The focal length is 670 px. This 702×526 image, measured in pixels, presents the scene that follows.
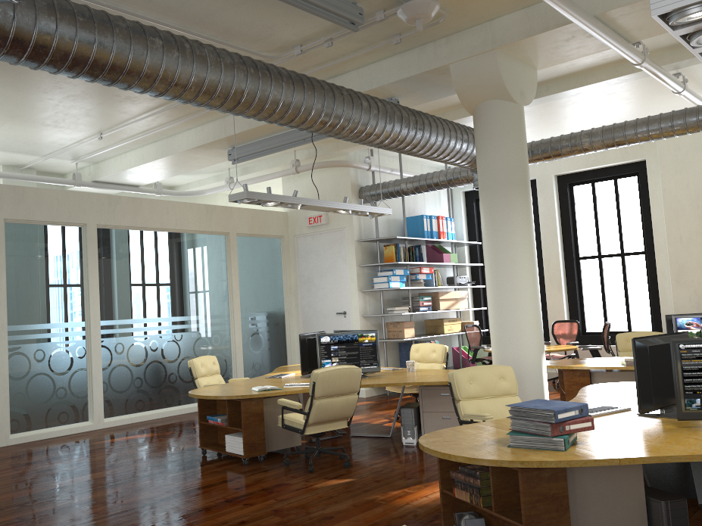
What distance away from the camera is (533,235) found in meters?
7.54

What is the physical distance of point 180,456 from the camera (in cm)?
739

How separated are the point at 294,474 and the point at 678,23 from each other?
15.9ft

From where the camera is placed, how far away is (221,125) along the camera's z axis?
31.5 feet

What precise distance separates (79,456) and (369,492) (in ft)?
12.0

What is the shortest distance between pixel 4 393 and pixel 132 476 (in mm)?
2932

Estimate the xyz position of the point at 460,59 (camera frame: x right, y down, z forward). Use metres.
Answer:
(1.13, -2.15, 7.43)

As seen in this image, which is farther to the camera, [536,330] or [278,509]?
[536,330]

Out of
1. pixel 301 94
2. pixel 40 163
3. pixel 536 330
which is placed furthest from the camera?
pixel 40 163

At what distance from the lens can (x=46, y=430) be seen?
8685 mm

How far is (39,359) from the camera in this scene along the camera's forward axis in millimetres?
8715

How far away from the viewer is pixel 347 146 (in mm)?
11620

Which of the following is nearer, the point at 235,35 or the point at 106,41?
the point at 106,41

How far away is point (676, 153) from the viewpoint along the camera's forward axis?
1258 cm

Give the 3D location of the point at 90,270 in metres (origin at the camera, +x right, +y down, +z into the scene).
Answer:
(-3.81, 0.11, 9.42)

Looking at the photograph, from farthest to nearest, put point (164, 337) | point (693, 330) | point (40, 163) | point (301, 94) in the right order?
point (40, 163) → point (164, 337) → point (693, 330) → point (301, 94)

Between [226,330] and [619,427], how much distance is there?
7.97m

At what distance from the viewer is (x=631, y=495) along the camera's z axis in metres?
4.23

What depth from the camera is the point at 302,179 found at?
1292 cm

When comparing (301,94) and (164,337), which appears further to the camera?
(164,337)

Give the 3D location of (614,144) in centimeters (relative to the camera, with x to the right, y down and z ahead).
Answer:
(330, -151, 936)

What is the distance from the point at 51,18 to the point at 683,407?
15.4ft

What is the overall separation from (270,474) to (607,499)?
10.9 ft
